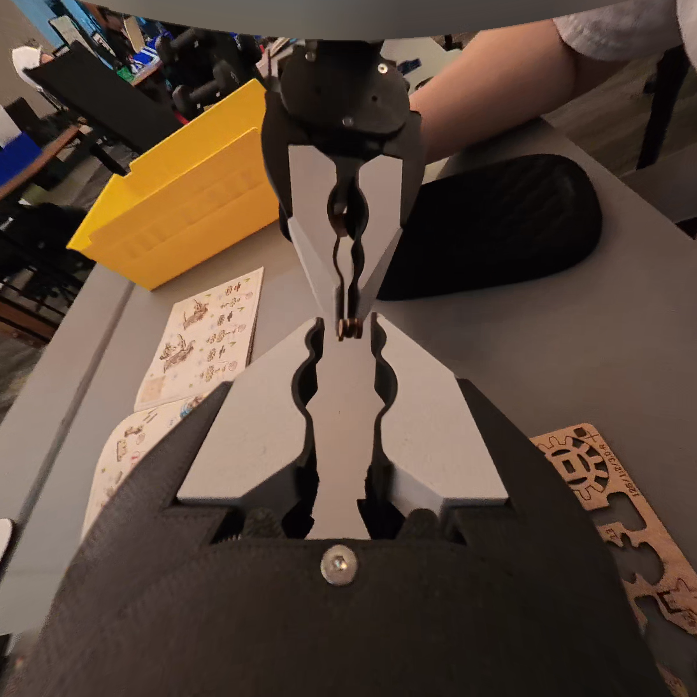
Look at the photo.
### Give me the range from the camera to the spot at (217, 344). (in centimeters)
About 32.5 cm from the camera.

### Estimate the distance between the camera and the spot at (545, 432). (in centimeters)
I'd estimate 16.8 cm.

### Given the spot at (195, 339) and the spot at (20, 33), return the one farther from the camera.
That would be the spot at (20, 33).

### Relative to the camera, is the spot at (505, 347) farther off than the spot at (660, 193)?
no

